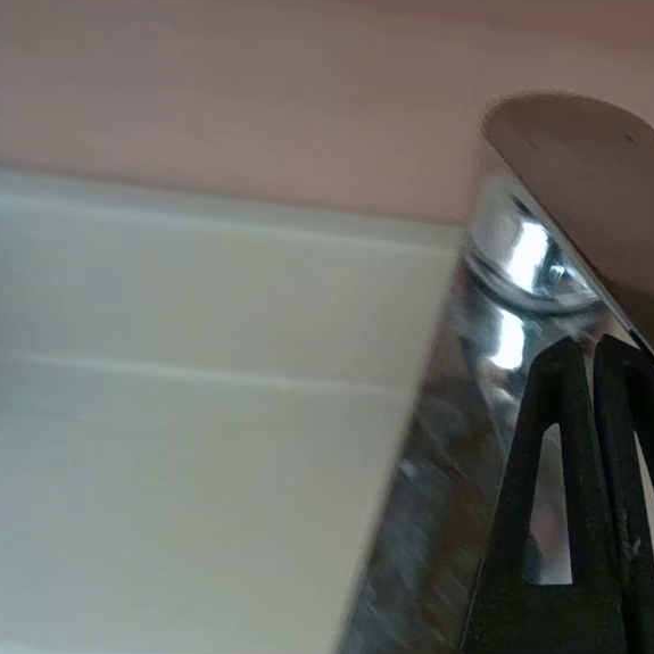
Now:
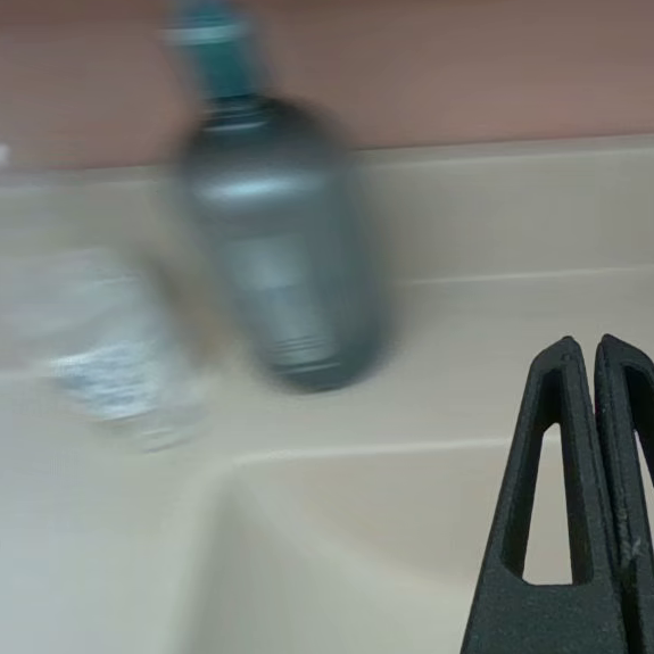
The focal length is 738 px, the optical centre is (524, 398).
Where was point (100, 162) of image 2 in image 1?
out of view
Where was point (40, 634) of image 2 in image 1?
out of view
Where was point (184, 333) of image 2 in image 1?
out of view
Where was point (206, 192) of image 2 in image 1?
out of view
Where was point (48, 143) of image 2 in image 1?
out of view
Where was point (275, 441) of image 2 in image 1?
out of view
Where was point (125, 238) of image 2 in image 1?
out of view
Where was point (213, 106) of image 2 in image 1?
out of view
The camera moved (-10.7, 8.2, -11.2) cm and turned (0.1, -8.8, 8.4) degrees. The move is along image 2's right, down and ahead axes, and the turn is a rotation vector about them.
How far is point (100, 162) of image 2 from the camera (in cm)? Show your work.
In image 1: out of view, so can't triangulate
Estimated depth ≈ 39.9 cm
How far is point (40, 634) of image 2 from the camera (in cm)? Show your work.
In image 1: out of view, so can't triangulate
Estimated depth ≈ 38.9 cm
